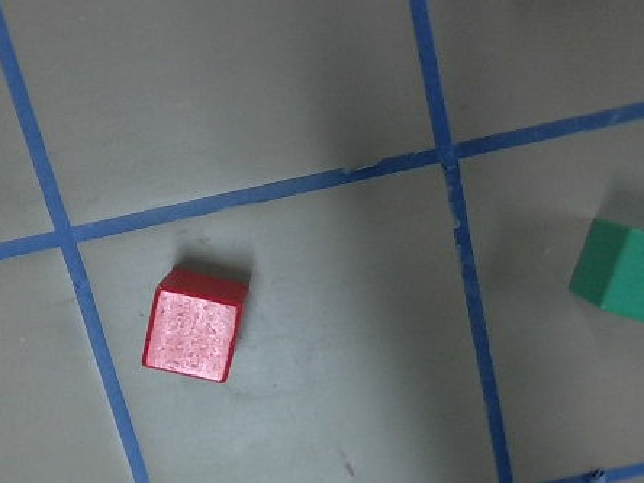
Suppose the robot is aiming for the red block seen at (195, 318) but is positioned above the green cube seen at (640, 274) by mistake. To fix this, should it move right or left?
left
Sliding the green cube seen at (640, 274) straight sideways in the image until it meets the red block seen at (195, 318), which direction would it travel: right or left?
left
